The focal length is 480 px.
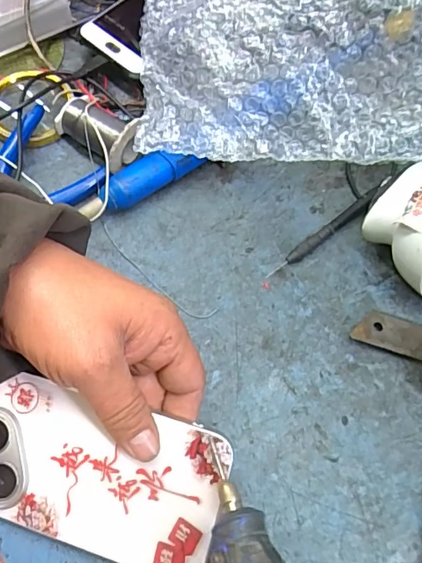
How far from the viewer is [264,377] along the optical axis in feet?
1.029

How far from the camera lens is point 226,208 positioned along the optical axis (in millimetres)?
360

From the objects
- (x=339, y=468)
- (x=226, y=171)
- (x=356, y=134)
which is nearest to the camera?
(x=339, y=468)

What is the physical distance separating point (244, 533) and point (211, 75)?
0.273 m

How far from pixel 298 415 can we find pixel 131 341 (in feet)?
0.410

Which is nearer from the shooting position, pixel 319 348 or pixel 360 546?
pixel 360 546

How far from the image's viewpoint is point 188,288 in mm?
332

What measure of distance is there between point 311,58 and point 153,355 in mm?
215

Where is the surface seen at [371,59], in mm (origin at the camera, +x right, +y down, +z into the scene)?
(102, -143, 312)

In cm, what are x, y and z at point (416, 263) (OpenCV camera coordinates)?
(12.2, -1.1, 29.9)

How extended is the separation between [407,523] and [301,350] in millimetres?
111

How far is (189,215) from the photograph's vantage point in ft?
1.166

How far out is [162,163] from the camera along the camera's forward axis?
13.39 inches

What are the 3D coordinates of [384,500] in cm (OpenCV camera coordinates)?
(9.9, 12.6, 29.3)

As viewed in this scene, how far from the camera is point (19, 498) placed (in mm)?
257

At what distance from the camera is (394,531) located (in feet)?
0.943

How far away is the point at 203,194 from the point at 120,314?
0.158 metres

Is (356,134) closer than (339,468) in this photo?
No

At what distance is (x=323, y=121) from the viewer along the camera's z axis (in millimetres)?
328

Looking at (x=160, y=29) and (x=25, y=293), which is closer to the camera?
(x=25, y=293)

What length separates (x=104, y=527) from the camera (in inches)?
10.03

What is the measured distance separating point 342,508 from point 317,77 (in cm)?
26.7

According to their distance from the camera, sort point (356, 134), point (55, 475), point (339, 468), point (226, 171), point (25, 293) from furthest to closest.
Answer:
1. point (226, 171)
2. point (356, 134)
3. point (339, 468)
4. point (55, 475)
5. point (25, 293)
